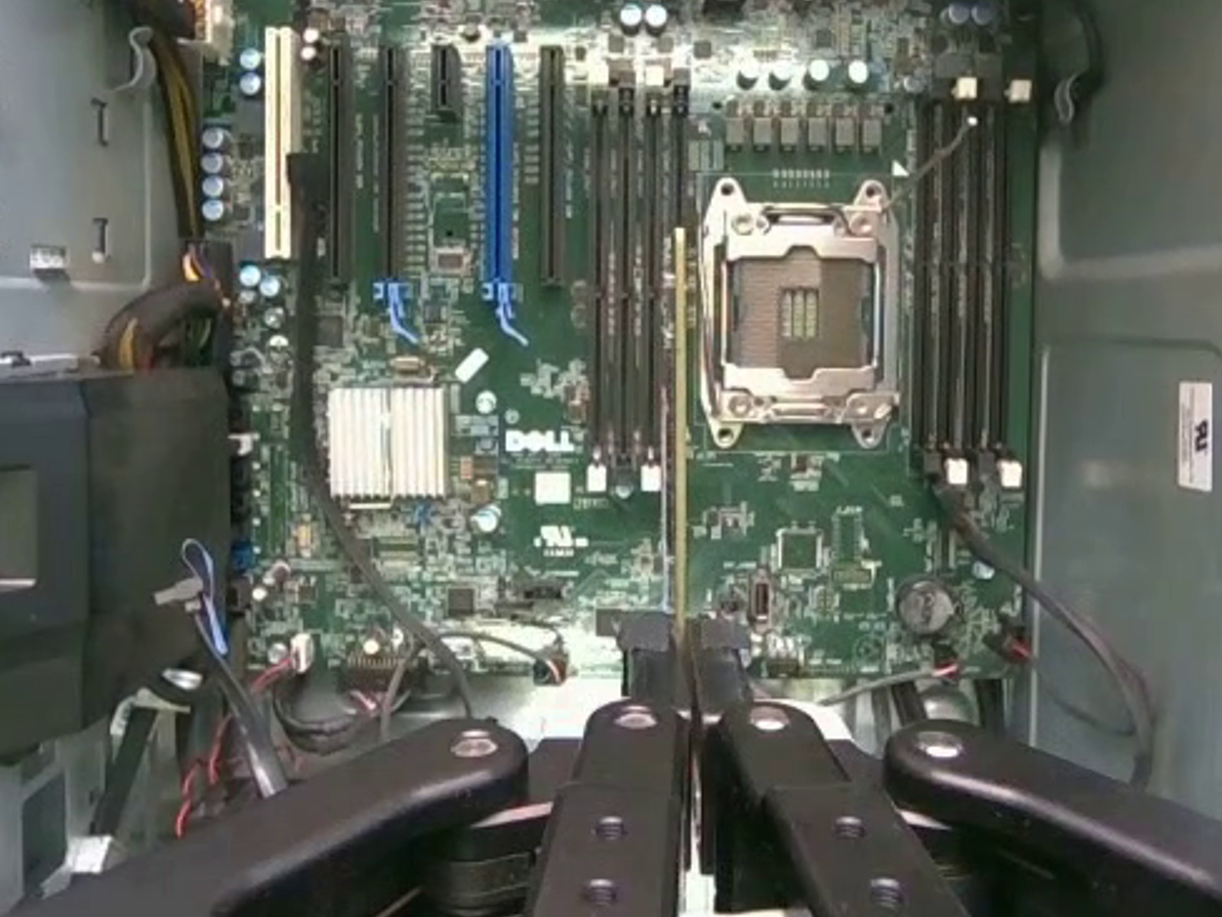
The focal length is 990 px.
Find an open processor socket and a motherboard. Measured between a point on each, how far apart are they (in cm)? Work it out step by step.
Open processor socket: at (800, 309), depth ~ 38.2 cm
Motherboard: at (484, 492), depth ~ 38.5 cm
Offset across the image ~ 14.2 cm
Depth offset = 38.5 - 38.2 = 0.3 cm
Straight-line distance = sqrt(offset across the image**2 + depth offset**2) = sqrt(14.2**2 + 0.3**2) = 14.2 cm
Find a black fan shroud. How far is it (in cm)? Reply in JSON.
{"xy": [6, 517], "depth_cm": 25.4}
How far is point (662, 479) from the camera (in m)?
0.377
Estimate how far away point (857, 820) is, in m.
0.086
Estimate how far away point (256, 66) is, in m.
0.373
